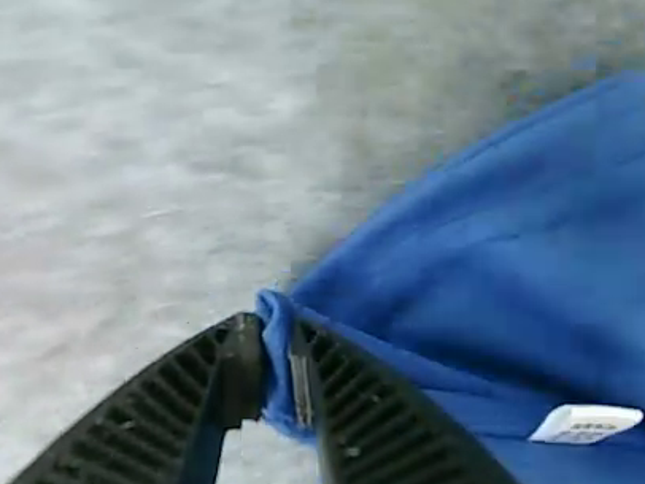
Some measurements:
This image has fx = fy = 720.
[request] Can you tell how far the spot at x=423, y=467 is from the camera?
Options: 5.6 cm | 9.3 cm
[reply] 9.3 cm
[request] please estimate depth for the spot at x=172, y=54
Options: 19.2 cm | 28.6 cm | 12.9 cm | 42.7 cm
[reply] 12.9 cm
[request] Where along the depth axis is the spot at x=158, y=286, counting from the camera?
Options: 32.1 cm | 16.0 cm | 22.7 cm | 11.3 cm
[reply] 16.0 cm
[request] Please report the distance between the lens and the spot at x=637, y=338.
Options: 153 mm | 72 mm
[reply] 153 mm
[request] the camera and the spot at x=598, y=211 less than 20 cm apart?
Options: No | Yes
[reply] Yes
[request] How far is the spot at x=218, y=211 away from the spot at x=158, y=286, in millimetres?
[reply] 25 mm
